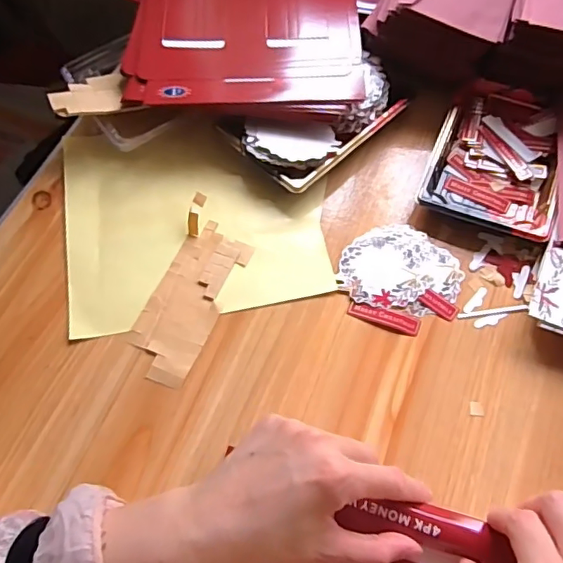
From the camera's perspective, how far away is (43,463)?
0.37m

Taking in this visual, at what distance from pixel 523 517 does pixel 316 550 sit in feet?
0.38

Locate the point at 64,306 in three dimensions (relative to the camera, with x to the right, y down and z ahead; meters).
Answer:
(-0.182, 0.022, 0.431)

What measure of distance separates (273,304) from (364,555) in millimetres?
204

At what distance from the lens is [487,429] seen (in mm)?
369

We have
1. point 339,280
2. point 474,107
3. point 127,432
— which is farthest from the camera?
point 474,107

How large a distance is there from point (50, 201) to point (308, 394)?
30.0cm

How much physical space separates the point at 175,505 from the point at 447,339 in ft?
0.79

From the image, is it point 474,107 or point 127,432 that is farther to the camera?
point 474,107

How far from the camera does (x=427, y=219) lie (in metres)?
0.45

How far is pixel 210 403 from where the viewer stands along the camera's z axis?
386mm

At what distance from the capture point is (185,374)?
0.40 metres

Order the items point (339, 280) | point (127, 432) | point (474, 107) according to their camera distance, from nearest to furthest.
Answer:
point (127, 432)
point (339, 280)
point (474, 107)

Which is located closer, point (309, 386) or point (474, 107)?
point (309, 386)

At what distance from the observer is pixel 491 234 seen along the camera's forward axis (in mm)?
445

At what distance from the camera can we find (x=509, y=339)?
15.79 inches

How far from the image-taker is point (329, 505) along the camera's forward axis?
27.3 cm

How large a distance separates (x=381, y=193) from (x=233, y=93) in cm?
16.2

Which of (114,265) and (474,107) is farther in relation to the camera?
(474,107)

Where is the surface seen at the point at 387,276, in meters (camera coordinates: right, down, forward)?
(0.089, -0.003, 0.429)

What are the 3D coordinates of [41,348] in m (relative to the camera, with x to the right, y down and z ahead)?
(-0.193, 0.055, 0.412)

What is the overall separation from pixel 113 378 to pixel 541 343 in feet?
1.11

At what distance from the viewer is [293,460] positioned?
0.931ft
